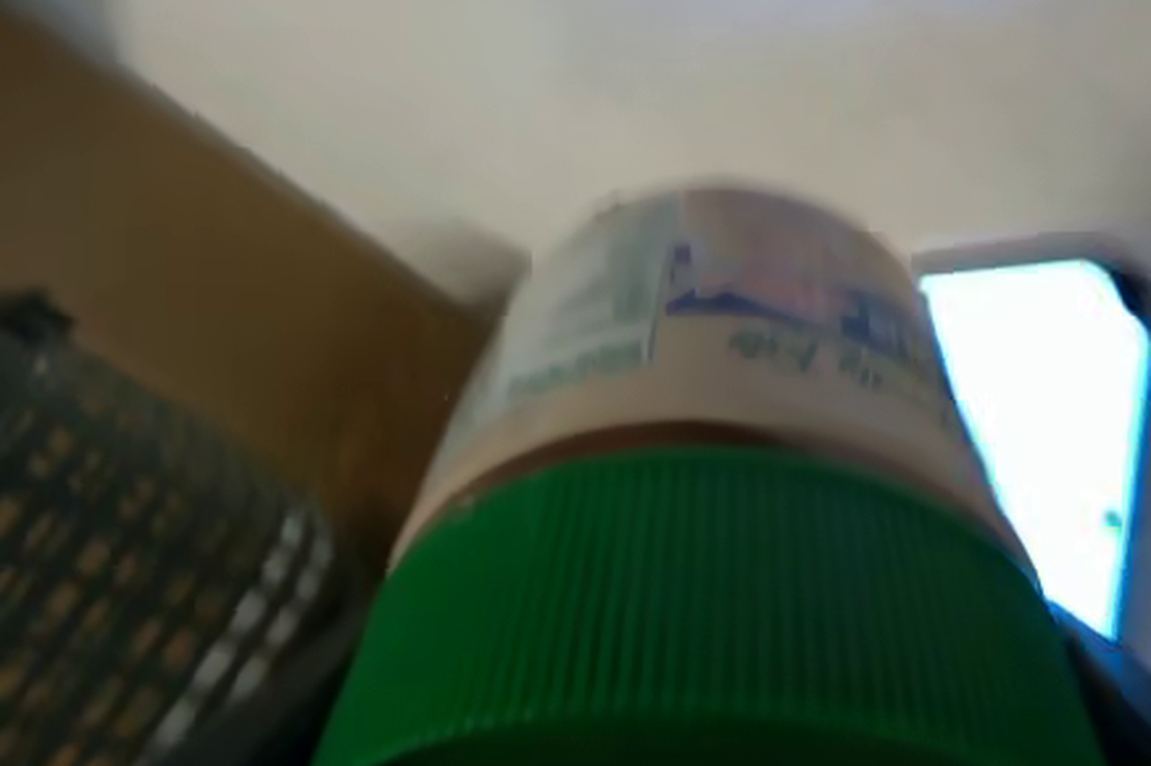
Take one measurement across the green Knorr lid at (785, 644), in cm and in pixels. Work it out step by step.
Real size ≈ 5.6 cm
Edge pixels: (362, 643), (1060, 645)
Size in the image = √((1060 − 362)² + (645 − 643)²) = 698 px
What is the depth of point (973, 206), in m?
0.269
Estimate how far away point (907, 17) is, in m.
0.210
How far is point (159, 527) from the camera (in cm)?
49.2
